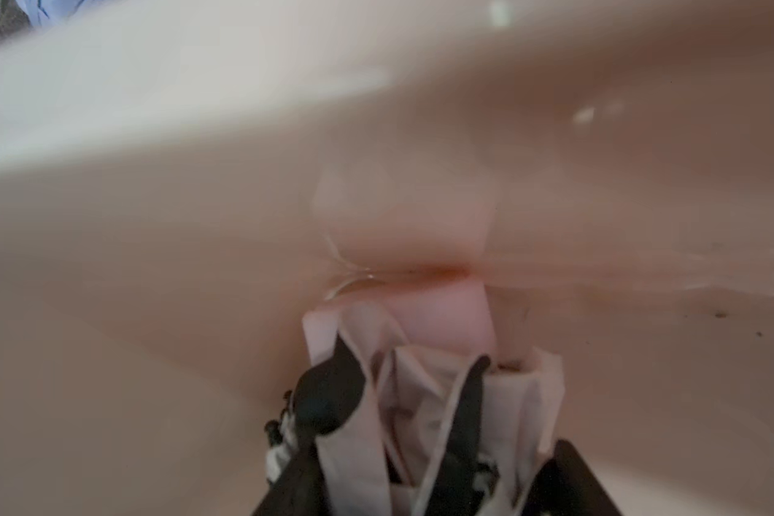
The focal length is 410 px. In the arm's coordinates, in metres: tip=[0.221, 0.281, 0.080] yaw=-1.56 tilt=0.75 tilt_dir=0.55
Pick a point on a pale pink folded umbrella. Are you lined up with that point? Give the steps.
Pale pink folded umbrella: pixel (433, 378)
Going straight down, the gripper lands at: (433, 477)
Error right in the image ≈ 0.004 m
Error up in the image ≈ 0.022 m
Image right, in the arm's axes = (cos(yaw), sin(yaw)) = (cos(-1.56), sin(-1.56)) = (0.011, -1.000)
Image up, in the arm's axes = (-sin(yaw), cos(yaw)) = (1.000, 0.011)
Move = error right × image right + error up × image up = 0.004 × (0.011, -1.000) + 0.022 × (1.000, 0.011) = (0.022, -0.004) m
Target = tip + move = (0.221, 0.281) + (0.022, -0.004) = (0.243, 0.277) m
Distance to move = √(0.022² + (-0.004)²) = 0.022 m
Lined up (within 0.02 m)? 0.022 ≥ 0.02, so no
